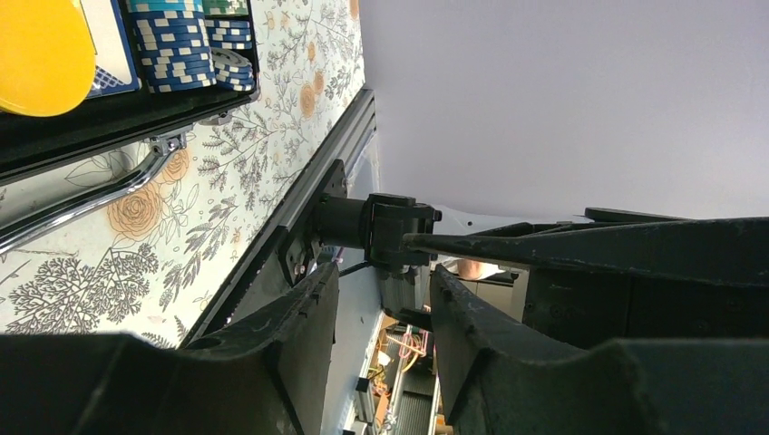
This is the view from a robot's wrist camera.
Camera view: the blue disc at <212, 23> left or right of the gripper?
Left.
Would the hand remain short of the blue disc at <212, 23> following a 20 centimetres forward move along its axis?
No.
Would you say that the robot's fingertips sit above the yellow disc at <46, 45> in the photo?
No.
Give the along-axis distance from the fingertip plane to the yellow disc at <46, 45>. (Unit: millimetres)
57 millimetres.
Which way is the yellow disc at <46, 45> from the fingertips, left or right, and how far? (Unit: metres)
0.121 metres left.
